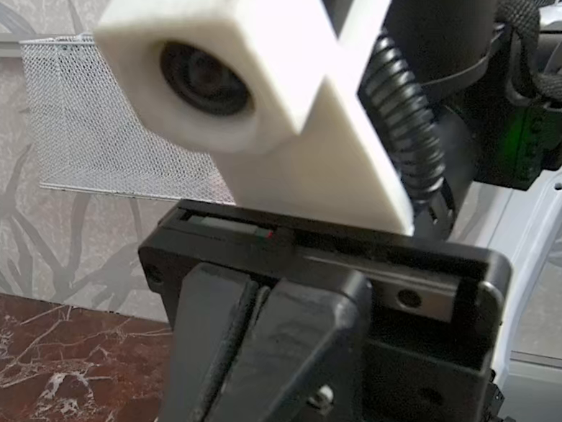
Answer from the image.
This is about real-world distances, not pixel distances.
* **the spot at 78,333 distance from the spot at 116,338:** 5.8 centimeters
* **measured distance the spot at 64,1 to the spot at 248,106:** 72.4 centimeters
* **the spot at 116,338 camera range:** 65.8 centimeters
* **the spot at 64,1 depth (from camera):** 69.3 centimeters
* **the spot at 291,348 distance from viewpoint:** 11.4 centimeters
* **distance from camera to the spot at 248,106:** 9.2 centimeters
* **camera range to the spot at 208,85:** 8.9 centimeters
